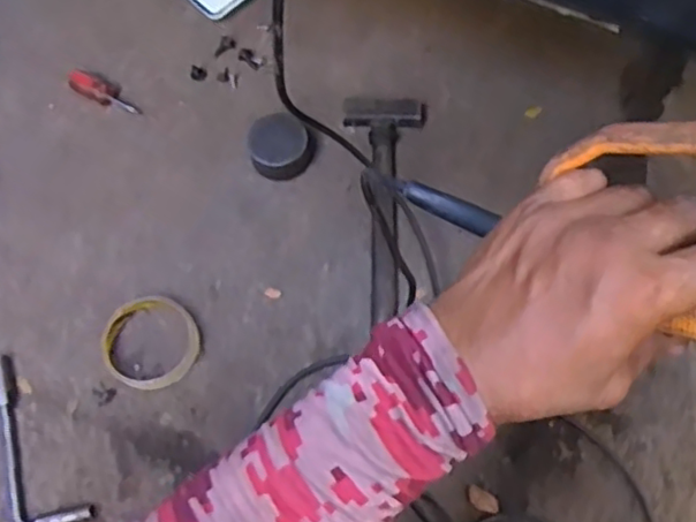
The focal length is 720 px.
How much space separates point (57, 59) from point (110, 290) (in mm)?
260

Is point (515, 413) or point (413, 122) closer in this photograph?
point (515, 413)

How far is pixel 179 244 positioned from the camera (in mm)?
737

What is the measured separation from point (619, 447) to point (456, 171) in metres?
0.313

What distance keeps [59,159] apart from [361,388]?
23.92 inches

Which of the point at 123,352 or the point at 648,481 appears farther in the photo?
the point at 123,352

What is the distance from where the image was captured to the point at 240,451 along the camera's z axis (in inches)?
11.88

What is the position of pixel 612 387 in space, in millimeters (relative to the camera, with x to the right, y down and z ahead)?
(111, 53, 293)

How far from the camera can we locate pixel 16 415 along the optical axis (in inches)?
27.30

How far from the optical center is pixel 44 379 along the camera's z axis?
0.711m

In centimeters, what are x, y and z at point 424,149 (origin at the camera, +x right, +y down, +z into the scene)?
(8.0, -11.6, 74.6)

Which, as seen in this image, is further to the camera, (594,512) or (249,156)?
(249,156)

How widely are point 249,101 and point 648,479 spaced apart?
54.9cm

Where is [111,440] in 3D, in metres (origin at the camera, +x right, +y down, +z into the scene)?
(-0.219, 0.168, 0.694)

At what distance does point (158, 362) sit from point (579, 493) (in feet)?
1.343

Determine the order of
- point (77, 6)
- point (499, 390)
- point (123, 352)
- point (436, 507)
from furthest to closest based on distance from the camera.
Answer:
1. point (77, 6)
2. point (123, 352)
3. point (436, 507)
4. point (499, 390)

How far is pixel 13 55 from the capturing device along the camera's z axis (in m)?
0.829

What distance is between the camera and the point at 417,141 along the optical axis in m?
0.750

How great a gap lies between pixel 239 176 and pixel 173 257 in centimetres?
10.6

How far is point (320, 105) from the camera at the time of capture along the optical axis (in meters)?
0.750

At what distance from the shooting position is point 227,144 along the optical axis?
76.6 centimetres

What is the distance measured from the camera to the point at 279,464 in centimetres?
29.0

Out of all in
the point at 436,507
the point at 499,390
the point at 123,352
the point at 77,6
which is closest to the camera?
the point at 499,390
